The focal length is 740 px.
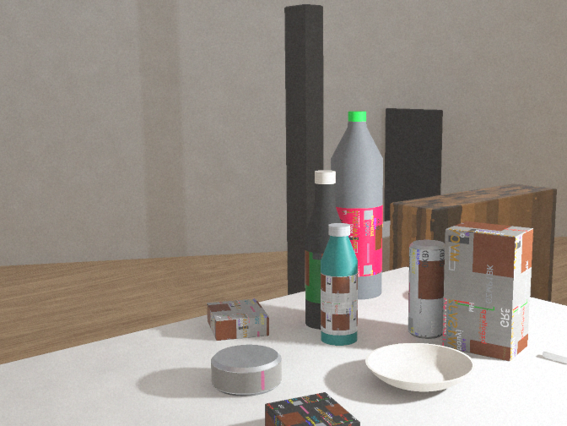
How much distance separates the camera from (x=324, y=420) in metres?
0.743

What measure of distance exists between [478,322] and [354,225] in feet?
1.016

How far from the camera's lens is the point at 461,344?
996mm

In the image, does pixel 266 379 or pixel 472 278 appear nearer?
pixel 266 379

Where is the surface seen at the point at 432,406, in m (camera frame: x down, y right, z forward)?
(0.217, 0.168, 0.831)

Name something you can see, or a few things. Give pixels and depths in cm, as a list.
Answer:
- bowl [419,366]: 93.6 cm
- box [487,289]: 96.2 cm
- bottle [361,200]: 121.5 cm
- can [246,370]: 86.0 cm

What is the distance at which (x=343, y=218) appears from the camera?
1.227 metres

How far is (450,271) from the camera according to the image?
99.0cm

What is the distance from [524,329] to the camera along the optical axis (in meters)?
0.992

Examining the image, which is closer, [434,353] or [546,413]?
[546,413]

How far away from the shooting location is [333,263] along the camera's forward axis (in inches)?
39.79

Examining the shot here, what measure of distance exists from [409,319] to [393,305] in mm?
147

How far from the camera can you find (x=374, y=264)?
124.2 centimetres

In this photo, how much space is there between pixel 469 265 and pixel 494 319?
7.7 cm

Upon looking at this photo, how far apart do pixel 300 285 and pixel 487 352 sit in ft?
4.860

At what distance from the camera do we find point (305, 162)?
2.347 meters

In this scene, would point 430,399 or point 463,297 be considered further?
point 463,297

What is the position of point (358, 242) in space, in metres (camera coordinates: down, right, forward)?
(0.048, 0.124, 1.226)
